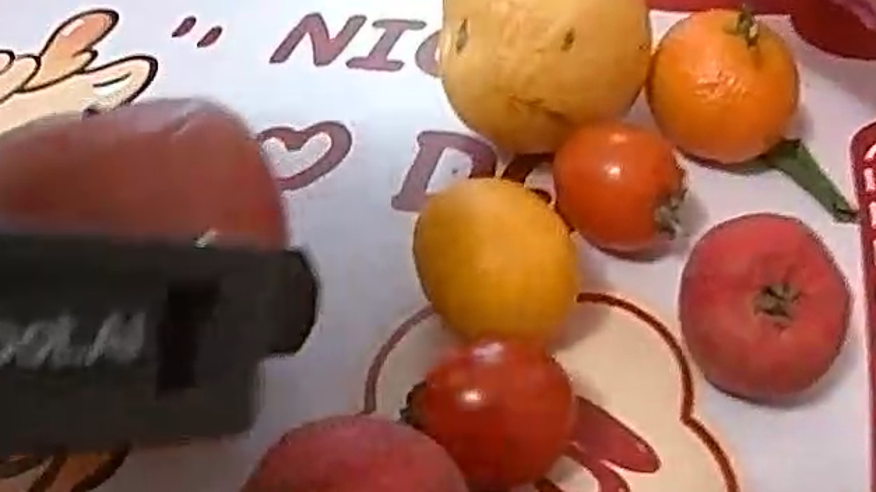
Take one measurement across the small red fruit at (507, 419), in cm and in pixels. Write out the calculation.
True span ≈ 2.7 cm
Edges: (446, 355), (551, 465)
Span in pixels = √((551 − 446)² + (465 − 355)²) = 152 px
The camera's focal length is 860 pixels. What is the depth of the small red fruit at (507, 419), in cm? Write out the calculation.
Depth = focal length × true span / span in pixels = 860 × 2.7 / 152 = 15.3 cm
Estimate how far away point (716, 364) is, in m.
0.149
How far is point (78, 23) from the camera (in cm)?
30.5
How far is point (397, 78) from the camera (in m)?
0.246
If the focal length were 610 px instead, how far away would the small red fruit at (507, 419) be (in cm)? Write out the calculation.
Depth = focal length × true span / span in pixels = 610 × 2.7 / 152 = 10.8 cm
